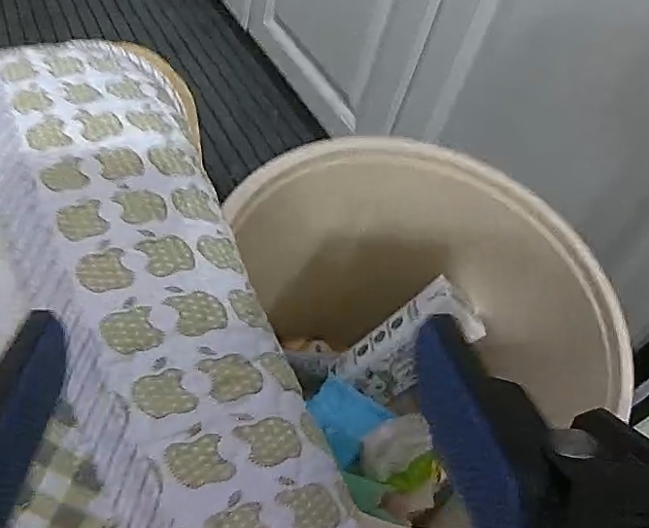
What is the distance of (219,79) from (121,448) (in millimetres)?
1014

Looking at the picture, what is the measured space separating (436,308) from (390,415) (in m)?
0.08

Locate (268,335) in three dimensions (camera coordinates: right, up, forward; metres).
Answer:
(-0.020, -0.026, 0.219)

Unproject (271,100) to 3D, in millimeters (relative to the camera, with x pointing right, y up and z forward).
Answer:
(-96, 301, 1078)

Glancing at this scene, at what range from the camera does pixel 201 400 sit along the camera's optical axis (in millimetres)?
192

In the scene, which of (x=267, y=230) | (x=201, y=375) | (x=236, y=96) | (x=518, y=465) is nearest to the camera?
(x=518, y=465)

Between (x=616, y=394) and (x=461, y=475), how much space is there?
0.899ft

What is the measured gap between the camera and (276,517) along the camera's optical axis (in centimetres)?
17.4

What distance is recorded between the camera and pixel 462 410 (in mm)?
100

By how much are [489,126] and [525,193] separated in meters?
0.31

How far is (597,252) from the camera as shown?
1.979 feet

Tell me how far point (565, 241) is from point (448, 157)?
0.332 feet

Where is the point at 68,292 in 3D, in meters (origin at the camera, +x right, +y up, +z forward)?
(-0.091, -0.012, 0.202)

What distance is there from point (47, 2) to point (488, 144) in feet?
3.33

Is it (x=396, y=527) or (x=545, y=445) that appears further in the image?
(x=396, y=527)

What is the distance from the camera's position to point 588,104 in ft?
1.82

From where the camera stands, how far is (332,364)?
48.8 centimetres

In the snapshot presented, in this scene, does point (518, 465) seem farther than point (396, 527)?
No

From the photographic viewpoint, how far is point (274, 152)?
1.01m

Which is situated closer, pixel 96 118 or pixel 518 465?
pixel 518 465

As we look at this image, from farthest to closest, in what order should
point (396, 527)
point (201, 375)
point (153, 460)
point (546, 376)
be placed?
point (546, 376) > point (396, 527) > point (201, 375) > point (153, 460)

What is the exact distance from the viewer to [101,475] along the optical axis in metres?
0.17

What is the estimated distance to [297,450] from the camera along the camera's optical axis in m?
0.19
